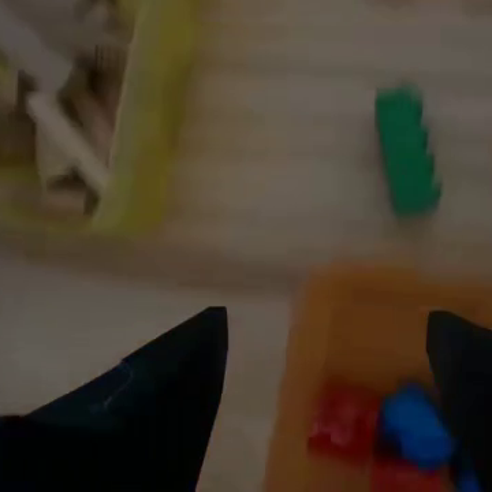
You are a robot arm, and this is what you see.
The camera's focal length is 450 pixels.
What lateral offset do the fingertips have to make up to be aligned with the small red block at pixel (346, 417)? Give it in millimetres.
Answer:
right 18 mm
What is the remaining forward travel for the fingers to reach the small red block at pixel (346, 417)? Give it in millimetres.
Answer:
88 mm
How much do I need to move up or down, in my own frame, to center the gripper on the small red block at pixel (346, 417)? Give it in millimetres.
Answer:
down 107 mm
